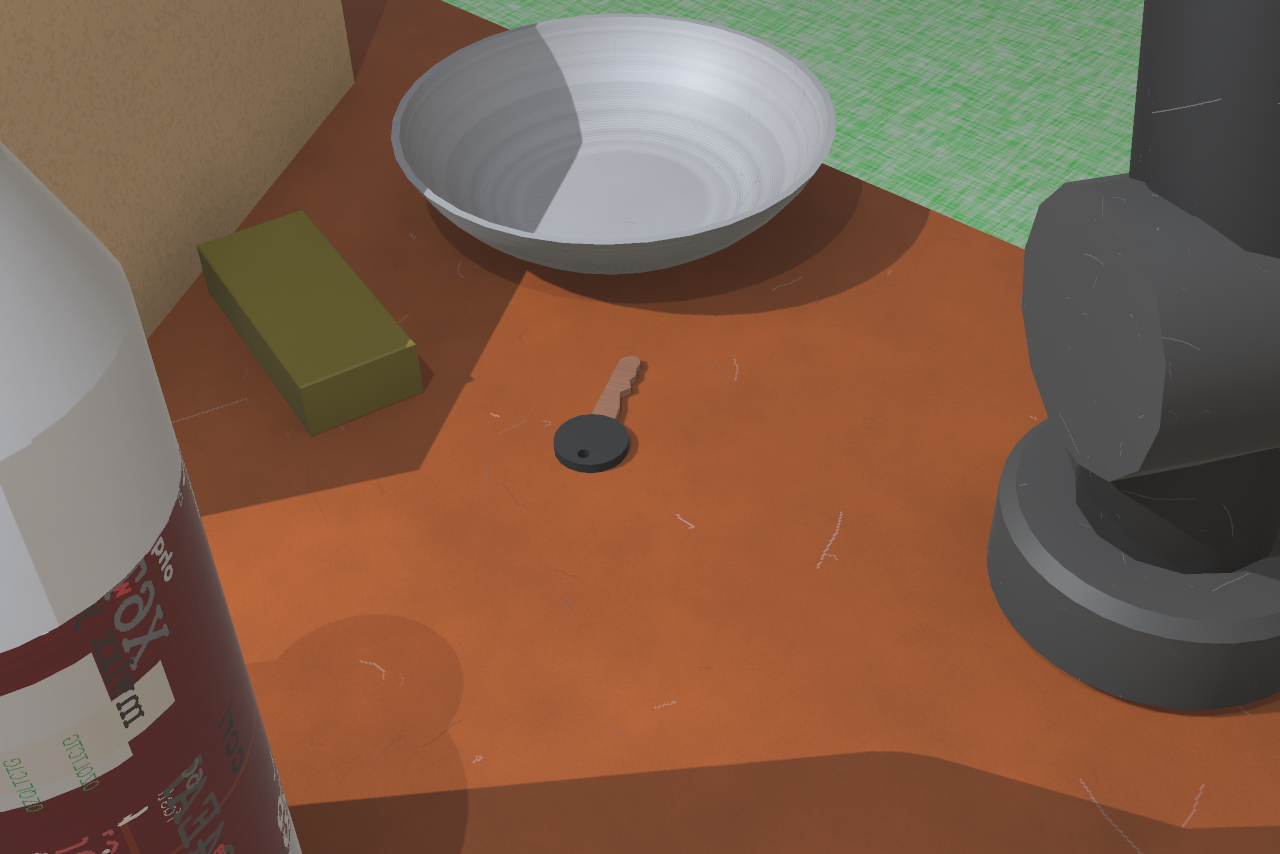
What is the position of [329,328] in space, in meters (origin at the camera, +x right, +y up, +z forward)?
(-0.103, 0.033, 0.508)

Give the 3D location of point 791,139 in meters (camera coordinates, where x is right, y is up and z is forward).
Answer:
(0.058, 0.110, 0.586)

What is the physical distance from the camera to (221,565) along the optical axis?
0.458m

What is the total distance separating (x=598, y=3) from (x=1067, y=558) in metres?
2.208

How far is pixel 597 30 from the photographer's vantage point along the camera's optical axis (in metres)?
0.628

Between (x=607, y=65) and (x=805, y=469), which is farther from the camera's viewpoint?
(x=607, y=65)

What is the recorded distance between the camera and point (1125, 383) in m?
0.355

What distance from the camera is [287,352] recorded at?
19.65 inches

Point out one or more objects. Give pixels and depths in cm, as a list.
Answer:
- bowl [613, 139]: 62.5 cm
- key [599, 428]: 49.5 cm

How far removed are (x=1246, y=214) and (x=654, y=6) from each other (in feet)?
7.315

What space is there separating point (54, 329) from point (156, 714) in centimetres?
7.9

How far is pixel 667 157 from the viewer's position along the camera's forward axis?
24.22 inches

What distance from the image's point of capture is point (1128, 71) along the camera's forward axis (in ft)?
7.486

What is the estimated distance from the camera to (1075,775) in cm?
39.6

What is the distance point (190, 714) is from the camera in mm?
280

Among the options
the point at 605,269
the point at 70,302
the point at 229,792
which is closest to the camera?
the point at 70,302

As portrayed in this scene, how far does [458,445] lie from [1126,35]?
212.8 cm

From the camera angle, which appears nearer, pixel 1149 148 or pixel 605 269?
pixel 1149 148
